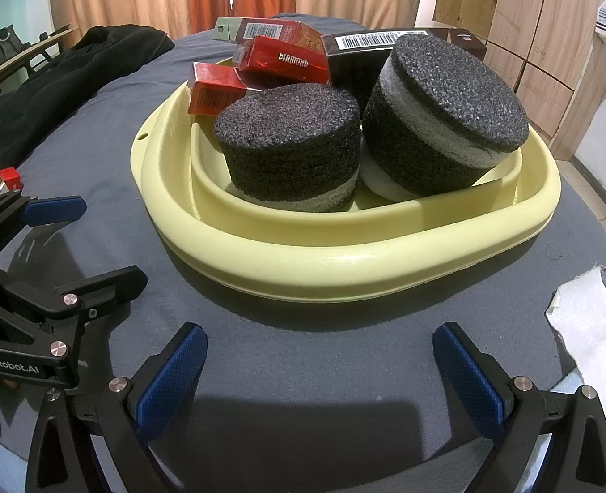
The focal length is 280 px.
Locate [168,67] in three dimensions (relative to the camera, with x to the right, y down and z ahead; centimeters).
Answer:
(-21.3, -27.4, 33.0)

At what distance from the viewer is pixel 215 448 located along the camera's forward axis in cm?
8.4

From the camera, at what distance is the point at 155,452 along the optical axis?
0.264 ft

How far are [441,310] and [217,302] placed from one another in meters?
0.102

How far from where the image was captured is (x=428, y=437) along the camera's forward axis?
0.264 ft

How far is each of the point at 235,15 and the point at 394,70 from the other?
5.899 ft

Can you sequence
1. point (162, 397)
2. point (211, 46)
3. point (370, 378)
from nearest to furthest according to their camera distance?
point (162, 397)
point (370, 378)
point (211, 46)

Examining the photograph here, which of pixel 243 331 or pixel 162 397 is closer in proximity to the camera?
pixel 162 397

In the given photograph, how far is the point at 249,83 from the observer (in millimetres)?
158

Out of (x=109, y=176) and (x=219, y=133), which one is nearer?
(x=219, y=133)

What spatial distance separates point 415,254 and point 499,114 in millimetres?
66

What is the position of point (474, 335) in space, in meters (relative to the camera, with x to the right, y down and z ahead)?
(0.076, 0.040, 0.103)

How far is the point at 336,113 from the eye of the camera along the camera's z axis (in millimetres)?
109

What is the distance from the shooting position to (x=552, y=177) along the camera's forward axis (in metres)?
0.102

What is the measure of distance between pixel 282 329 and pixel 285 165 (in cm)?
6.7

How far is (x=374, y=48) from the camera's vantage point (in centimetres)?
10.9

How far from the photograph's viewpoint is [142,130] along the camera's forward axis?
0.523ft

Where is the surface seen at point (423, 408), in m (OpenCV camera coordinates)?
(0.046, 0.064, 0.088)

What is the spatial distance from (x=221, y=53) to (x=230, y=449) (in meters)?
0.459

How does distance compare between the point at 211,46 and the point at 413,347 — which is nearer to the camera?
the point at 413,347

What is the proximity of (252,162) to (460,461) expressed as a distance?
0.146 meters

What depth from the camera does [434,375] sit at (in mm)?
96

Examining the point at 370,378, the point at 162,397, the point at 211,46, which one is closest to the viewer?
the point at 162,397
